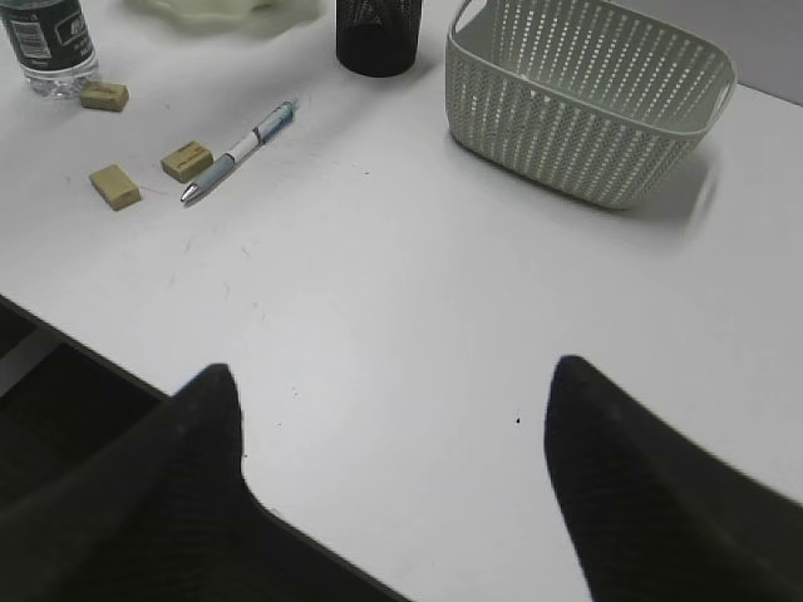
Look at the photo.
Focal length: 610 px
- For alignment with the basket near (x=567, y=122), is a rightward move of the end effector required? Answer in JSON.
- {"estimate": true}
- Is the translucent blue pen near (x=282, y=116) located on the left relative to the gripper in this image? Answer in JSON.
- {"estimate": true}
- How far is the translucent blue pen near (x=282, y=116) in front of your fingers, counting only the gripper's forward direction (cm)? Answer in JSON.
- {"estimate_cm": 42.6}
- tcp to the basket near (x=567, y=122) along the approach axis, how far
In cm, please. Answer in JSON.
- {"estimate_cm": 33.9}
